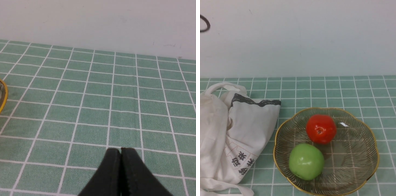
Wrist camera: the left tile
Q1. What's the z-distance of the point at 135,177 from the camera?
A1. Approximately 85 millimeters.

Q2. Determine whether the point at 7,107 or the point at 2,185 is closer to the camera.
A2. Going with the point at 2,185.

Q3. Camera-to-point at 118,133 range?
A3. I'd estimate 339 millimeters.

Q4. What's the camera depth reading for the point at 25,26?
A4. Maybe 550 millimeters.

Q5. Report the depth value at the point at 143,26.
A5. I'd say 523 millimeters.

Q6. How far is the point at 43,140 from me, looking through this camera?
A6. 320 millimeters or so.

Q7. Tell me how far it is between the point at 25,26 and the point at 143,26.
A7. approx 254 millimeters

